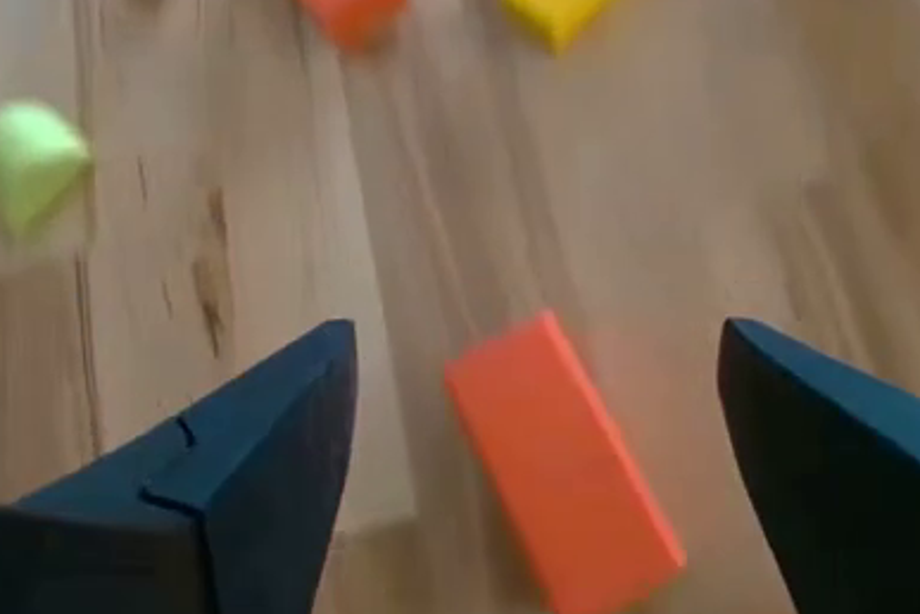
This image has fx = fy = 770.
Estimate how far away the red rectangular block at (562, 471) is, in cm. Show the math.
True size ≈ 3.1 cm
Opposite edges: (499, 506), (624, 438)
Size in pixels = √((624 − 499)² + (506 − 438)²) = 142 px
Distance from the camera = focal length × true size ÷ size in pixels = 770 × 3.1 ÷ 142 = 16.8 cm
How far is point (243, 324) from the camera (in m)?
0.226
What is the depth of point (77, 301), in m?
0.241
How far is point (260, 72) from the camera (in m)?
0.255
